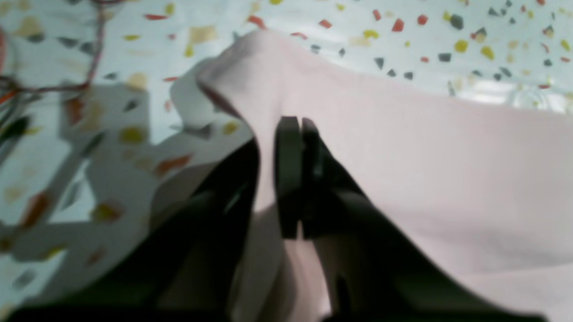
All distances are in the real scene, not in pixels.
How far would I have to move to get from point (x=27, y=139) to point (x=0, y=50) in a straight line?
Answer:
around 52 millimeters
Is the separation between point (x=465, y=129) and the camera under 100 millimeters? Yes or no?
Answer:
no
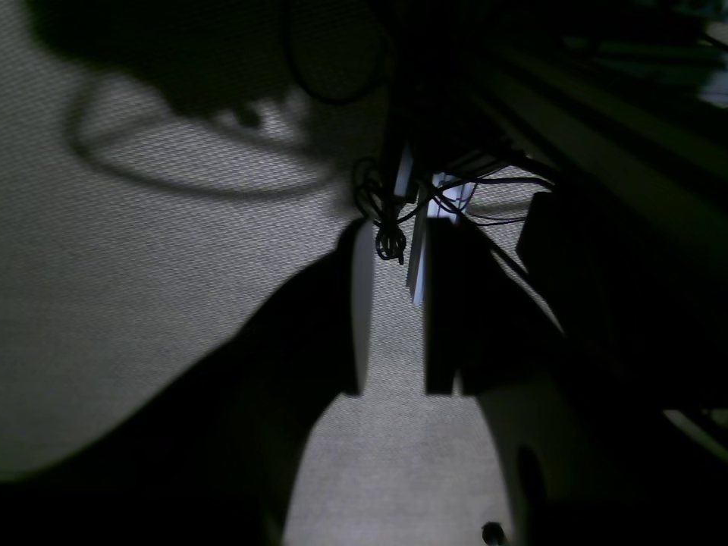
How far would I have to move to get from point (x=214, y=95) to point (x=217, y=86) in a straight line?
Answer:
around 13 millimeters
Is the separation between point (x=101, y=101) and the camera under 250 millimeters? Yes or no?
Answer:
no
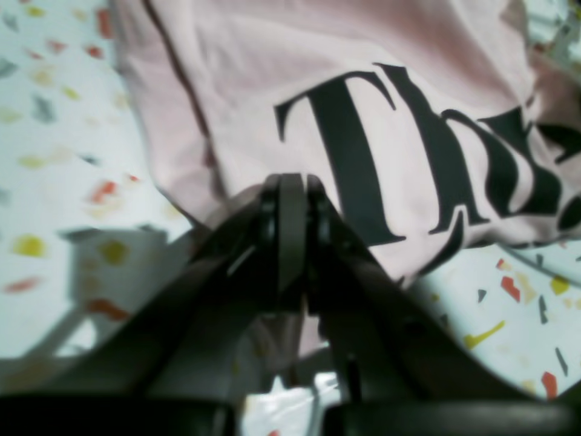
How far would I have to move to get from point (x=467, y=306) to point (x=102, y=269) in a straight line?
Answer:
around 186 millimeters
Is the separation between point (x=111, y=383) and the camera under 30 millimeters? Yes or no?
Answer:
no
